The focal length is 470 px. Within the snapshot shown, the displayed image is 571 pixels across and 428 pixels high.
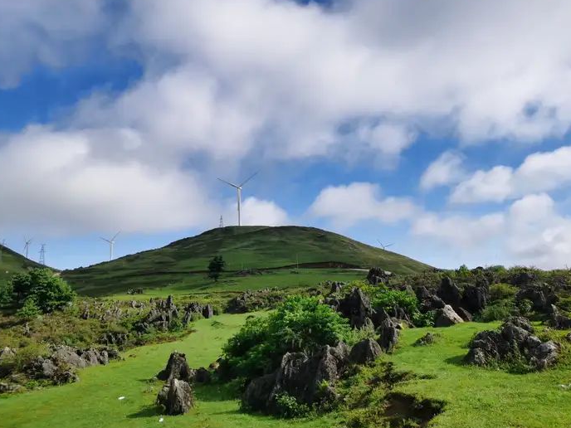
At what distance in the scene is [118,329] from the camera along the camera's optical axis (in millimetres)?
70729

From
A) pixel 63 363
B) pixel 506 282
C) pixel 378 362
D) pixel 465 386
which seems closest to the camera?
pixel 465 386

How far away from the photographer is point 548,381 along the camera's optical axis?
2340 centimetres

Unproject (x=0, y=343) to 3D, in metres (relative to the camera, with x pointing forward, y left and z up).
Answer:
(63.01, 37.66, -17.19)

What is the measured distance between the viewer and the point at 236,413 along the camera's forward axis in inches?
1174

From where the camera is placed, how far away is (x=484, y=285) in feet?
175

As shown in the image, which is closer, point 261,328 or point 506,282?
point 261,328

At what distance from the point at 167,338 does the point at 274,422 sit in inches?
1557

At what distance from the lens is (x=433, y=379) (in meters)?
26.5

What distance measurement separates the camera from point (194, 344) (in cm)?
5747

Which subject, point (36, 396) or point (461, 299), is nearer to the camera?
point (36, 396)

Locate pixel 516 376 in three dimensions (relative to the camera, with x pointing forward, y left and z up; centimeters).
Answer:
(2514, -1228, -863)

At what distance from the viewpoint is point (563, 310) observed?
42662 mm

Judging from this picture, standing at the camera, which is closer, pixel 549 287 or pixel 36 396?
pixel 36 396

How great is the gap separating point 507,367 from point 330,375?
10164 mm

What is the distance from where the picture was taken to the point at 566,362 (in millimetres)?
25153

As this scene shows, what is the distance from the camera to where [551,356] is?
85.3 ft

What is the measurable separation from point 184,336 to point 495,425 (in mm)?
50073

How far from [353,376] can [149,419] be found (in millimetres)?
13107

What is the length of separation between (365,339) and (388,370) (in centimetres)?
346

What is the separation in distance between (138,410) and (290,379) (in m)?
11.1

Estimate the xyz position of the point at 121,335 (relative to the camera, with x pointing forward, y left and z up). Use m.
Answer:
(67.84, 23.35, -17.37)

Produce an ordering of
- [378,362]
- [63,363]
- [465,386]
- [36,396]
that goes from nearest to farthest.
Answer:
1. [465,386]
2. [378,362]
3. [36,396]
4. [63,363]
